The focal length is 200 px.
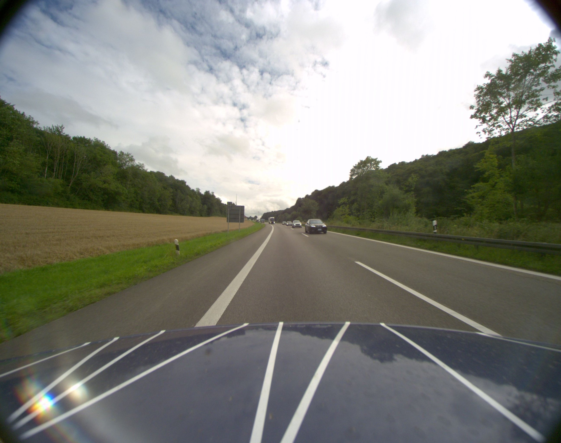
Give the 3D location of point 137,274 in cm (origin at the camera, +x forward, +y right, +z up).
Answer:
(596, -436, -154)

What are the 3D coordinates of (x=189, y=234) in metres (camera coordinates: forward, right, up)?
(23.10, -10.79, -1.31)

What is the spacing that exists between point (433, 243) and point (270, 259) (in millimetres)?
8373

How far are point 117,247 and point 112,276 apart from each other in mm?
7280

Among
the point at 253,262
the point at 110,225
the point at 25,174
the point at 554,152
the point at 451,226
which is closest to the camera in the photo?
the point at 253,262

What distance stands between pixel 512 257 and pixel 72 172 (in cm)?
9772

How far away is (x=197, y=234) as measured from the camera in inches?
943

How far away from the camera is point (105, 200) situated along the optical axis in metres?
71.6

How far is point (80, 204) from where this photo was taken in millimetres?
60875

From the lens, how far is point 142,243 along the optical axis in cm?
1410

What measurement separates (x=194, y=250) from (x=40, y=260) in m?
5.65

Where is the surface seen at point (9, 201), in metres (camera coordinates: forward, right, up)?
(43.73, -60.33, 4.89)

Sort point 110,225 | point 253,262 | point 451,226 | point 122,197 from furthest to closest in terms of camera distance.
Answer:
point 122,197 > point 110,225 > point 451,226 > point 253,262

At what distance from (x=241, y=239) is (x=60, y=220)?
21126mm

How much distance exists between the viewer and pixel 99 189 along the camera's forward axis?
7010 centimetres

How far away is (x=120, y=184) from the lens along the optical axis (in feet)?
244

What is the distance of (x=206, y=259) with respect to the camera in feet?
29.5

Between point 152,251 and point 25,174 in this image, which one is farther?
point 25,174

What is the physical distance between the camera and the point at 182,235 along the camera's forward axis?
20794 millimetres

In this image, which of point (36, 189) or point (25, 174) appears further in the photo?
point (36, 189)

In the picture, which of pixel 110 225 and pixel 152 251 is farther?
pixel 110 225

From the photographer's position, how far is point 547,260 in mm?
5870

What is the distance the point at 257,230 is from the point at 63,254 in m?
27.9
